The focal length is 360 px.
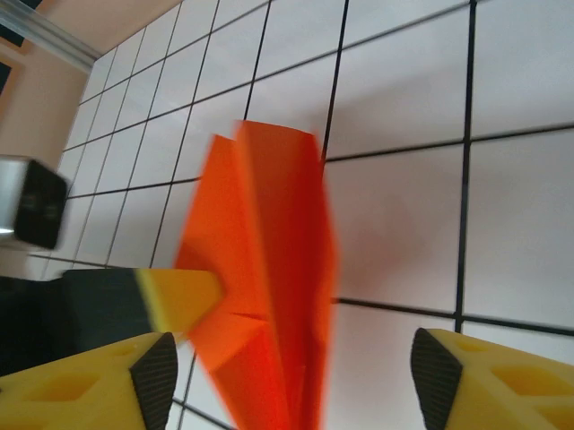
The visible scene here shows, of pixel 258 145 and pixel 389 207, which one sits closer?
pixel 258 145

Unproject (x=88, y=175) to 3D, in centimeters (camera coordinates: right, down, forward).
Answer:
(-31.2, -6.9, 55.4)

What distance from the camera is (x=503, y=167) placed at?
189 millimetres

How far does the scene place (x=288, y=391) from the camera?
146mm

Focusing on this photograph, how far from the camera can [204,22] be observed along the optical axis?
45.6 centimetres

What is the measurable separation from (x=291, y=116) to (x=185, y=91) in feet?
0.646

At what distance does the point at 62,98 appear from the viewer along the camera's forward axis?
70.8 cm

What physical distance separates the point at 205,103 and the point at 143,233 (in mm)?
162

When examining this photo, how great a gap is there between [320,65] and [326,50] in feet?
0.047

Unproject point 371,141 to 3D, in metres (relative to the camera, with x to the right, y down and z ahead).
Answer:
(0.059, -0.053, 0.245)

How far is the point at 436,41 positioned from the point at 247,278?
20.1cm

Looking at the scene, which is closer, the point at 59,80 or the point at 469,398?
the point at 469,398

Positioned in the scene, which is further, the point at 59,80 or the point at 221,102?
the point at 59,80

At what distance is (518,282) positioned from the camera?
17.0 centimetres

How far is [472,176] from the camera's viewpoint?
0.198 m

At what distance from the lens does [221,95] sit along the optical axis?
382mm

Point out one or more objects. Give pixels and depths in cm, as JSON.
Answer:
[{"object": "blurred plane", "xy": [270, 260], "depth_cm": 14.6}]

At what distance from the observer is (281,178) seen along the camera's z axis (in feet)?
0.510
